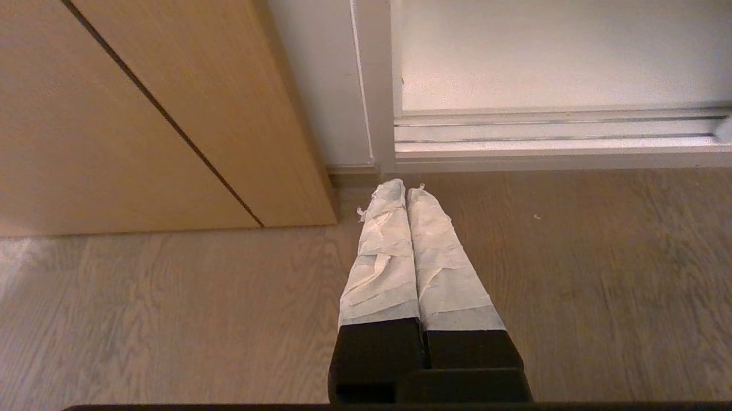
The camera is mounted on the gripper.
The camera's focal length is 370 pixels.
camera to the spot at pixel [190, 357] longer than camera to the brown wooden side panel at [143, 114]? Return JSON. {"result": true}
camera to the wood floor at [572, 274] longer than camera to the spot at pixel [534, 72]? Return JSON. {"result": false}
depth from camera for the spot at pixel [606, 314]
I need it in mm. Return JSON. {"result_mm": 670}
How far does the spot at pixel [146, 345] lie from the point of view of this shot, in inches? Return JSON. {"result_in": 28.5}
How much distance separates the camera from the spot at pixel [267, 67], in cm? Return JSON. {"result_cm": 39.4}
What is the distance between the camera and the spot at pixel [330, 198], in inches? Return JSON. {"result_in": 27.1}
